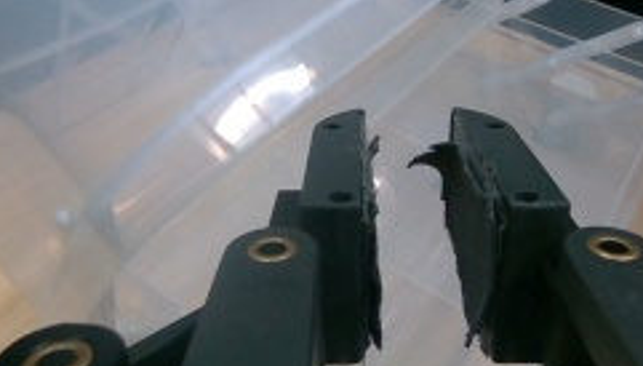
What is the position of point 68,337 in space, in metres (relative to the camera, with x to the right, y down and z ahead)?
(-0.027, 0.017, 0.065)

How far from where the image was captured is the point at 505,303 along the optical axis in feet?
0.28

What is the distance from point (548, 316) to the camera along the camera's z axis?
0.267 ft

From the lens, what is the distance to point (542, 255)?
80 millimetres

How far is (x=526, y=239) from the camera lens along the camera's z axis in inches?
3.13

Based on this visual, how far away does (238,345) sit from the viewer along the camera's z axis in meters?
0.06

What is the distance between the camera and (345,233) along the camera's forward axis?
8.1 cm

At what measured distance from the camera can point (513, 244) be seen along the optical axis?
8.0cm

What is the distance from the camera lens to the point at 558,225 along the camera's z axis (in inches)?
3.07

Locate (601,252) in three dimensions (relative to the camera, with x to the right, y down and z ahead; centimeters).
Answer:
(3.6, 0.9, 7.3)

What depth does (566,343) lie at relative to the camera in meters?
0.08
